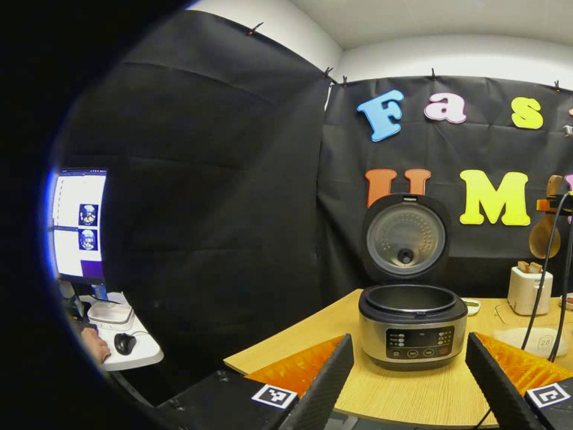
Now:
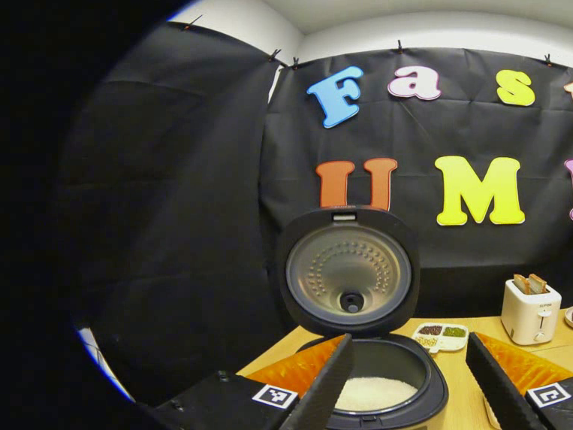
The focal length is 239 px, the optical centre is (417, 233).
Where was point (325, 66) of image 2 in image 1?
[371, 87]
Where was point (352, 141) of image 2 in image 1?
[395, 154]
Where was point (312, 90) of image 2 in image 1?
[361, 108]
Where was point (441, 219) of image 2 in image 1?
[463, 219]
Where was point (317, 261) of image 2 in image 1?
[387, 228]
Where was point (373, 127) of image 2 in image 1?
[412, 143]
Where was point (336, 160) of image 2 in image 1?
[382, 168]
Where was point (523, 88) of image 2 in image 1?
[533, 113]
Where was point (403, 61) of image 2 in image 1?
[436, 87]
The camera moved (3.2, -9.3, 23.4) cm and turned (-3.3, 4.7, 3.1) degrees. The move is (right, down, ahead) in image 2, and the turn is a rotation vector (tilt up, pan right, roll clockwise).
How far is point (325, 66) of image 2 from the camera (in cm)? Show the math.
Match in image 1: (371, 87)
Lens distortion: too large to triangulate
Depth ≈ 82.7 cm
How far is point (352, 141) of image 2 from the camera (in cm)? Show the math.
Match in image 1: (395, 154)
Lens distortion: too large to triangulate
Depth ≈ 86.6 cm
